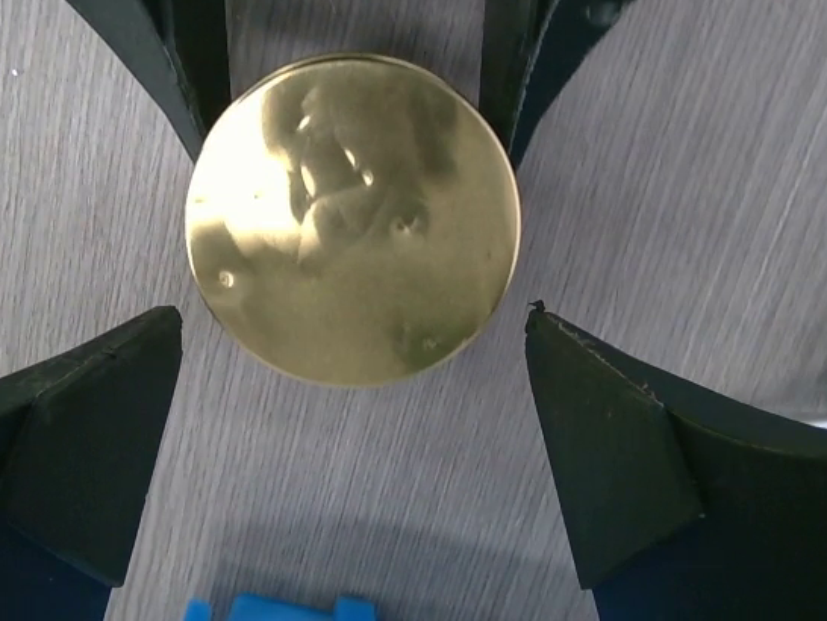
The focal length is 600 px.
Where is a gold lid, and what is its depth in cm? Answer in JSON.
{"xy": [353, 200], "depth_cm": 13.9}
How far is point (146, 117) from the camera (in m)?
0.198
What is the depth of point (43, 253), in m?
0.207
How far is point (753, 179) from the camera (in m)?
0.212
